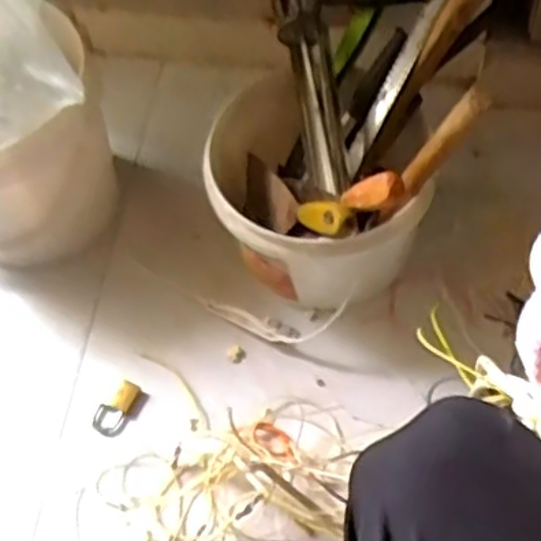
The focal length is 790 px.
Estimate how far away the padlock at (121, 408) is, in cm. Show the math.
Endpoints: (136, 384), (99, 434)
Actual size ≈ 6.4 cm
Size in the image = √((136 - 99)² + (434 - 384)²) = 62 px
Distance = focal length · actual size / size in the image = 790 · 6.4 / 62 = 81.5 cm
